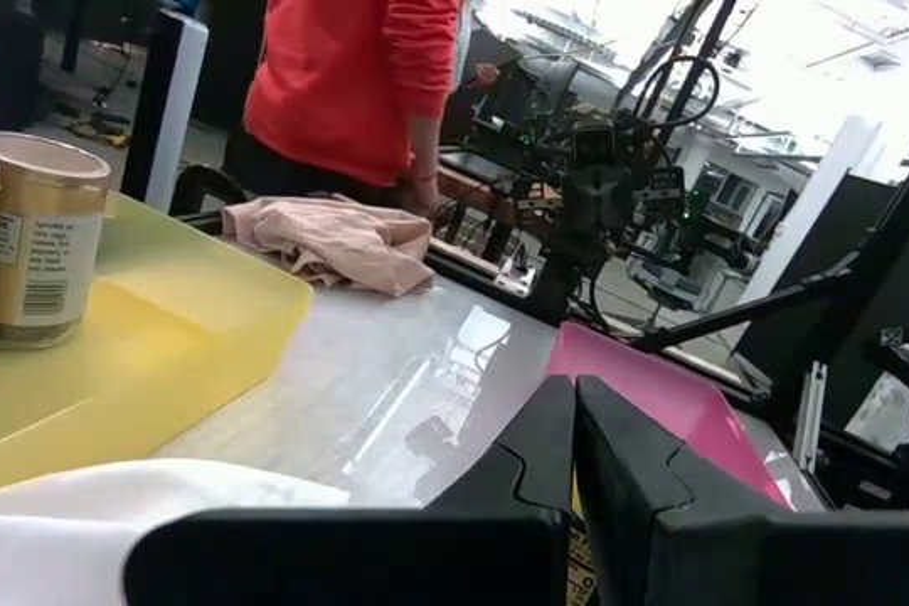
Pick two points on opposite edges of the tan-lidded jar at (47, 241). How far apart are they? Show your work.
True size ≈ 12.1 cm
Opposite edges: (47, 140), (47, 345)
Apparent size = 345 − 140 = 205 px
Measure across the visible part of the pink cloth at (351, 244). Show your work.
True size ≈ 23.1 cm
Opposite edges: (224, 225), (423, 256)
Apparent size = √((423 − 224)² + (256 − 225)²) = 201 px
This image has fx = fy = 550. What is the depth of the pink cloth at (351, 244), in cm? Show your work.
Distance from the camera = focal length × true size ÷ apparent size = 550 × 23.1 ÷ 201 = 63.2 cm
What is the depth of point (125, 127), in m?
3.261
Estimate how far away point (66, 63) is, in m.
3.516
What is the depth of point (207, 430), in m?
0.325
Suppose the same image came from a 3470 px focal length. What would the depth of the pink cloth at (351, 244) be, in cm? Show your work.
Distance from the camera = focal length × true size ÷ apparent size = 3470 × 23.1 ÷ 201 = 398.8 cm
